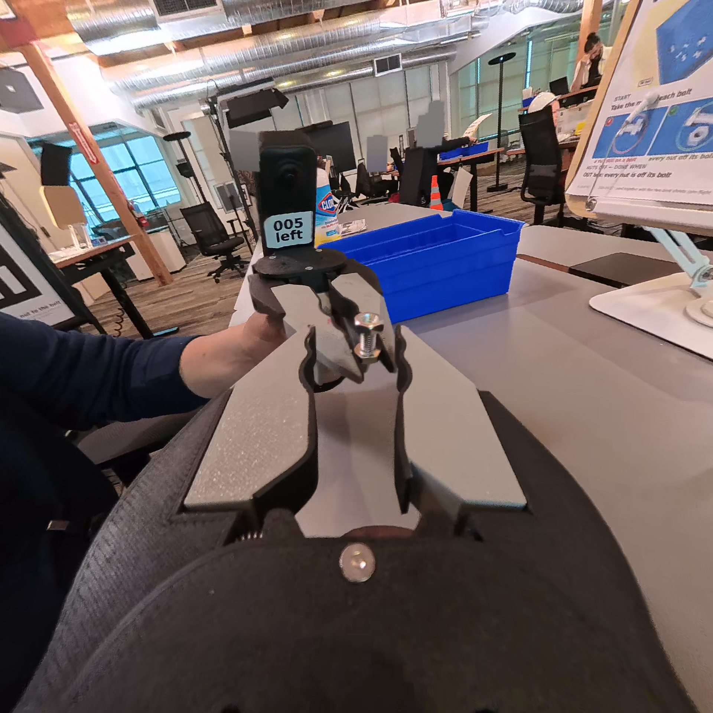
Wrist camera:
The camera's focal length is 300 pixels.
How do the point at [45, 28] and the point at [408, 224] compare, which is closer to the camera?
point at [408, 224]
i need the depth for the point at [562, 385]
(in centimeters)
28.6
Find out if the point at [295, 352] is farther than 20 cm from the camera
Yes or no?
No.
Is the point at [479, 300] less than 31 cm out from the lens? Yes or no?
No.
